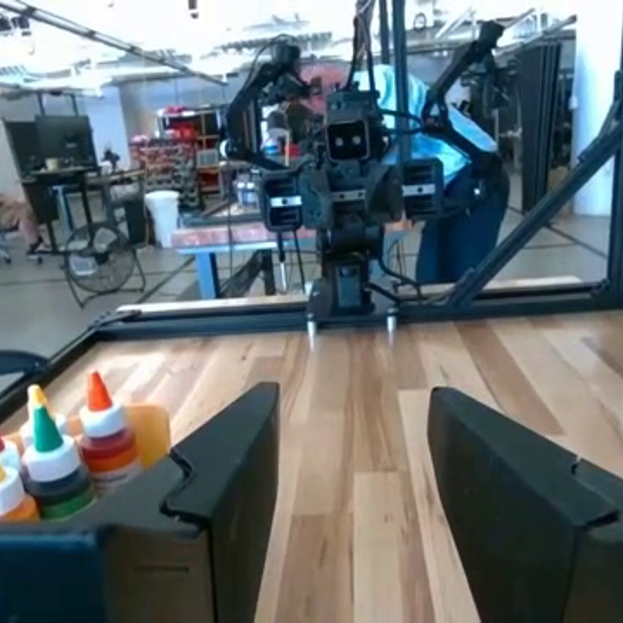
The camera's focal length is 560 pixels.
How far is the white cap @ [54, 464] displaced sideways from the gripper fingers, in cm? Estimate: 15.7 centimetres left.
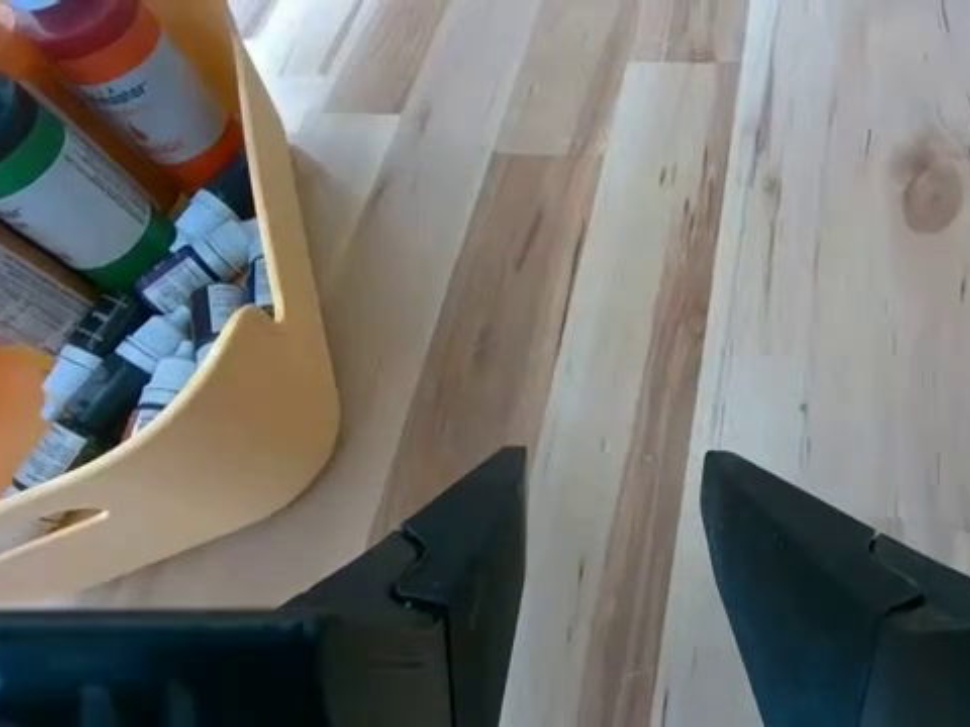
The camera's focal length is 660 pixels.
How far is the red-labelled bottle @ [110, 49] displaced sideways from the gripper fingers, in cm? Estimate: 15.1 centimetres left.
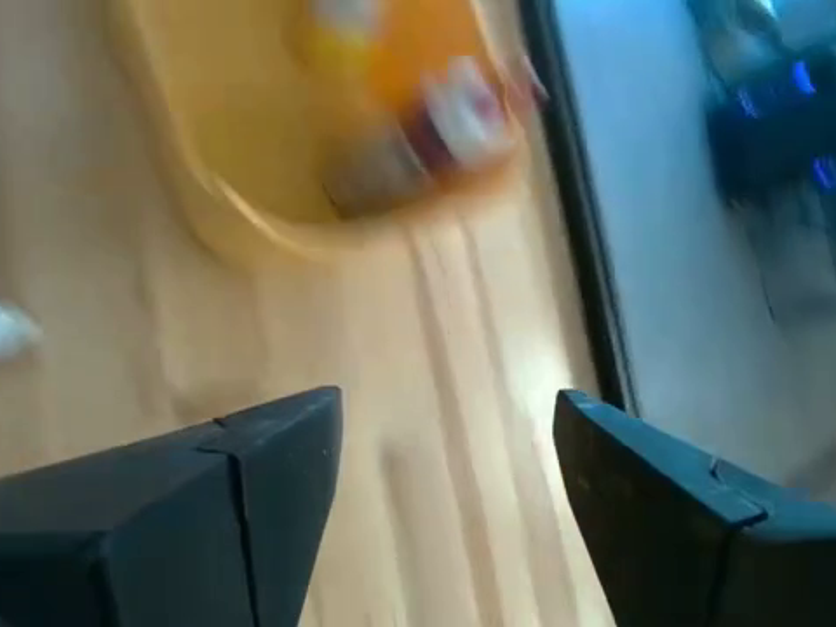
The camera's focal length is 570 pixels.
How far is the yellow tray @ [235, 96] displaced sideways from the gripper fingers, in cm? Estimate: 8.9 centimetres left.
